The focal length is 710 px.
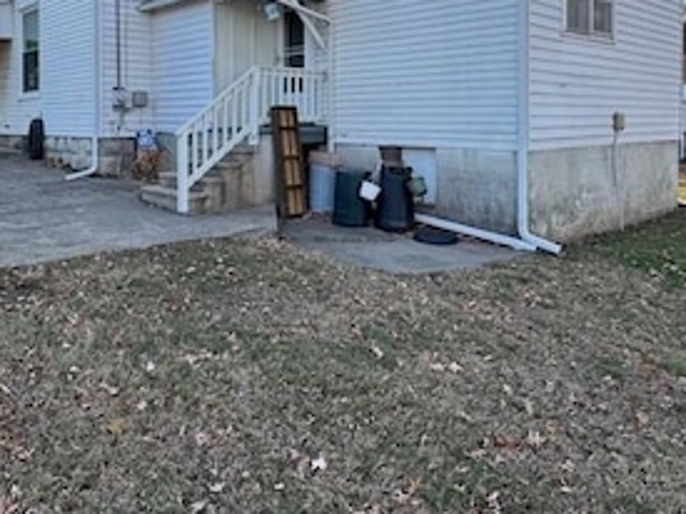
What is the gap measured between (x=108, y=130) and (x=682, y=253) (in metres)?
8.35

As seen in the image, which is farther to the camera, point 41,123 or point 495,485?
point 41,123

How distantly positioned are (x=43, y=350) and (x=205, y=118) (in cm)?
522

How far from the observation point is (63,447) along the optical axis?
3618 millimetres

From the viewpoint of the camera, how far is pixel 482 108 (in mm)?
8507

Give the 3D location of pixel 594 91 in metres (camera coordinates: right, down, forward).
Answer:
(3.27, -2.23, 9.51)

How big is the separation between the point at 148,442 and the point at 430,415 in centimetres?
157

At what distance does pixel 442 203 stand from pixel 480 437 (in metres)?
5.45

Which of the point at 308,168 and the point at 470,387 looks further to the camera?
the point at 308,168

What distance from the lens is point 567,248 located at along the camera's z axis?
898 cm

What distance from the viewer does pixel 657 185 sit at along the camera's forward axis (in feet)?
37.7

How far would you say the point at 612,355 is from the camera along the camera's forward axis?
5.56 metres

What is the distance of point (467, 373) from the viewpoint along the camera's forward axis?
4.94 meters

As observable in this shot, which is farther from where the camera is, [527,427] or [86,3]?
[86,3]

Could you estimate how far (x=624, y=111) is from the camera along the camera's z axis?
10.4 m

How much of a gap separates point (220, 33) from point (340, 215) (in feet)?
11.8

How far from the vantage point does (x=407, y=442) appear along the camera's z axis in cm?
401

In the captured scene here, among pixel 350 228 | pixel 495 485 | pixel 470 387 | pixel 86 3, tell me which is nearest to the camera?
pixel 495 485

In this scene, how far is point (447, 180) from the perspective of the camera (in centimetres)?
918

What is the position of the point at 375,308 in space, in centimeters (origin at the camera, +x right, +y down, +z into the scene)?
(23, 36, 592)

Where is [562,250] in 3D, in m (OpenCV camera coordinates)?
(2.52, -0.15, 8.76)

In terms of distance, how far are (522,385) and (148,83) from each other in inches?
349

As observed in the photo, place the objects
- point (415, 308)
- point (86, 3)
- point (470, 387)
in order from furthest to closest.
point (86, 3), point (415, 308), point (470, 387)
